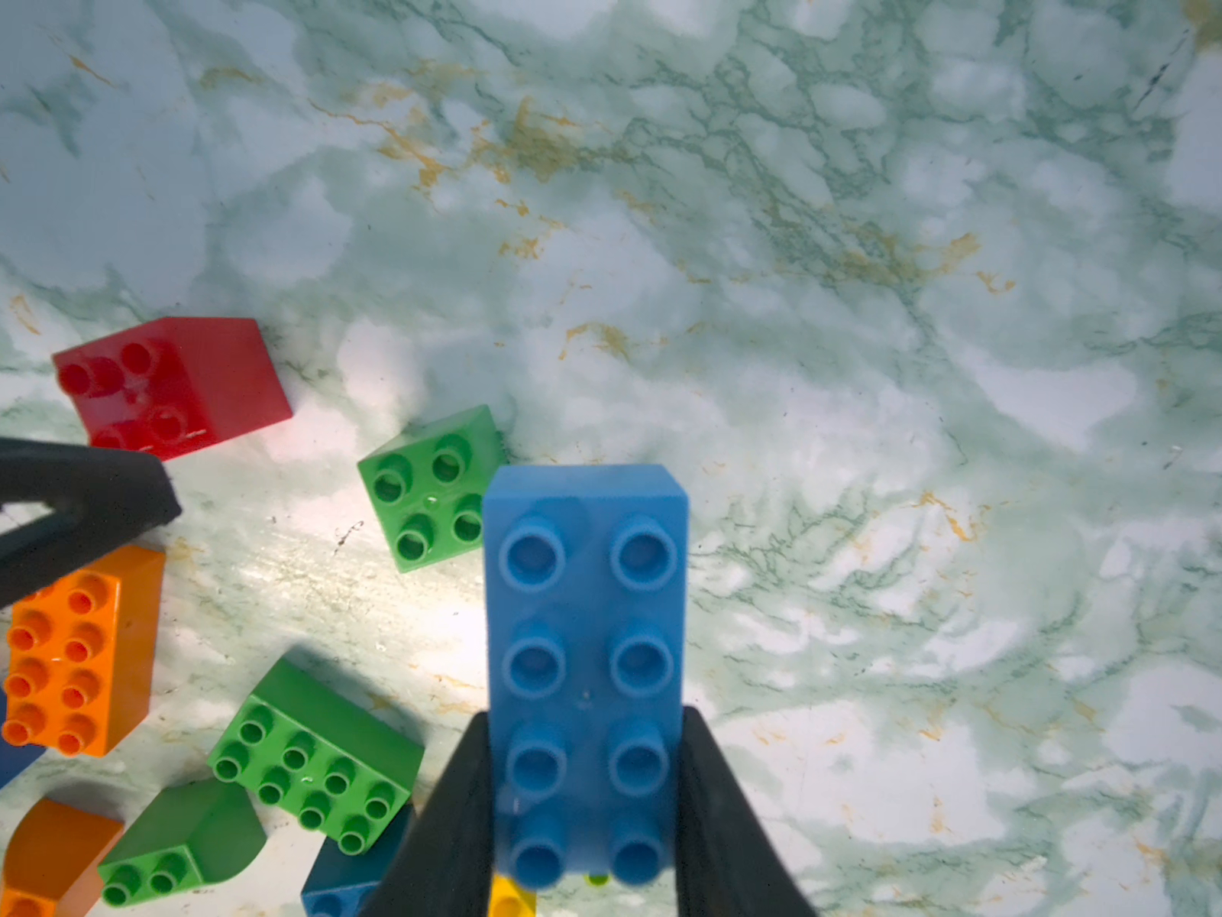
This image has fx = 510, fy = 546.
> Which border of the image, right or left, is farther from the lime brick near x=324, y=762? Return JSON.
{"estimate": "right"}
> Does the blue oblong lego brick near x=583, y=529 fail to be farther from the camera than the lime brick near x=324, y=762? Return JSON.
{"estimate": "yes"}
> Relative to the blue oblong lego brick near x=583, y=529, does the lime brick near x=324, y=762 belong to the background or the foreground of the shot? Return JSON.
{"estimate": "the background"}
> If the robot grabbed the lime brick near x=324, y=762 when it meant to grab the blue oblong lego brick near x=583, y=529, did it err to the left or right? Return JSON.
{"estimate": "left"}
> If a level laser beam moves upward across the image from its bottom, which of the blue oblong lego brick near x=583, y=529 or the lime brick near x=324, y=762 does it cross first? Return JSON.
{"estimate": "the lime brick"}
